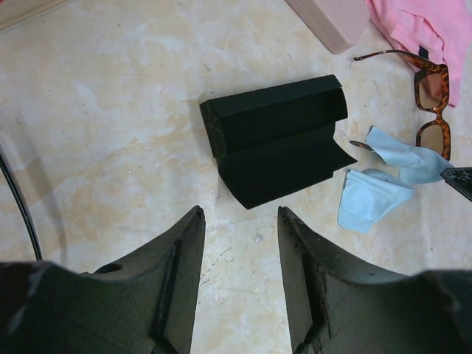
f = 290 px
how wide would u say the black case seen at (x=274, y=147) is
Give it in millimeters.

102

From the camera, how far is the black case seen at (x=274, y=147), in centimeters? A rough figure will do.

29

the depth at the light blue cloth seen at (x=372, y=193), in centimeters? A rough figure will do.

36

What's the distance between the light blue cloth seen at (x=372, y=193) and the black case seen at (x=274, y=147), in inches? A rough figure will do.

6

